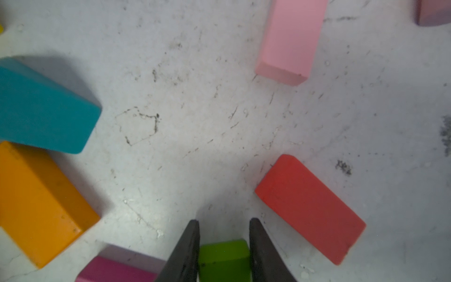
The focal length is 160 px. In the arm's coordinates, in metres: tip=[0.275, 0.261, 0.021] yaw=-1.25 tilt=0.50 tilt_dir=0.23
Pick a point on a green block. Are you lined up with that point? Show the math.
Green block: at (224, 262)
Going straight down, the gripper lands at: (220, 221)
Error right in the image ≈ 0.001 m
Error up in the image ≈ -0.013 m
Image right, in the arm's axes = (cos(yaw), sin(yaw)) = (cos(-1.25), sin(-1.25)) = (0.315, -0.949)
Image up, in the arm's axes = (-sin(yaw), cos(yaw)) = (0.949, 0.315)
Move = error right × image right + error up × image up = 0.001 × (0.315, -0.949) + (-0.013) × (0.949, 0.315) = (-0.012, -0.005) m
Goal = tip + move = (0.275, 0.261) + (-0.012, -0.005) = (0.263, 0.256) m
Length of the move = √((-0.012)² + (-0.005)²) = 0.013 m
Lined up (within 0.02 m)? 0.013 < 0.02, so yes
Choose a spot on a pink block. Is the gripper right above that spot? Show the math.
Pink block: at (296, 17)
Going straight down, the gripper lands at: (220, 221)
Error right in the image ≈ 0.043 m
Error up in the image ≈ 0.112 m
Image right, in the arm's axes = (cos(yaw), sin(yaw)) = (cos(-1.25), sin(-1.25)) = (0.315, -0.949)
Image up, in the arm's axes = (-sin(yaw), cos(yaw)) = (0.949, 0.315)
Move = error right × image right + error up × image up = 0.043 × (0.315, -0.949) + 0.112 × (0.949, 0.315) = (0.120, -0.006) m
Goal = tip + move = (0.275, 0.261) + (0.120, -0.006) = (0.395, 0.255) m
Length of the move = √(0.120² + (-0.006)²) = 0.120 m
Lined up (within 0.02 m)? 0.120 ≥ 0.02, so no
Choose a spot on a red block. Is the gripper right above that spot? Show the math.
Red block: at (292, 191)
Going straight down, the gripper lands at: (220, 221)
Error right in the image ≈ 0.040 m
Error up in the image ≈ 0.022 m
Image right, in the arm's axes = (cos(yaw), sin(yaw)) = (cos(-1.25), sin(-1.25)) = (0.315, -0.949)
Image up, in the arm's axes = (-sin(yaw), cos(yaw)) = (0.949, 0.315)
Move = error right × image right + error up × image up = 0.040 × (0.315, -0.949) + 0.022 × (0.949, 0.315) = (0.033, -0.031) m
Goal = tip + move = (0.275, 0.261) + (0.033, -0.031) = (0.308, 0.230) m
Length of the move = √(0.033² + (-0.031)²) = 0.045 m
Lined up (within 0.02 m)? 0.045 ≥ 0.02, so no
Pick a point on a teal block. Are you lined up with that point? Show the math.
Teal block: at (49, 119)
Going straight down, the gripper lands at: (220, 221)
Error right in the image ≈ -0.088 m
Error up in the image ≈ 0.060 m
Image right, in the arm's axes = (cos(yaw), sin(yaw)) = (cos(-1.25), sin(-1.25)) = (0.315, -0.949)
Image up, in the arm's axes = (-sin(yaw), cos(yaw)) = (0.949, 0.315)
Move = error right × image right + error up × image up = -0.088 × (0.315, -0.949) + 0.060 × (0.949, 0.315) = (0.029, 0.102) m
Goal = tip + move = (0.275, 0.261) + (0.029, 0.102) = (0.304, 0.363) m
Length of the move = √(0.029² + 0.102²) = 0.106 m
Lined up (within 0.02 m)? 0.106 ≥ 0.02, so no
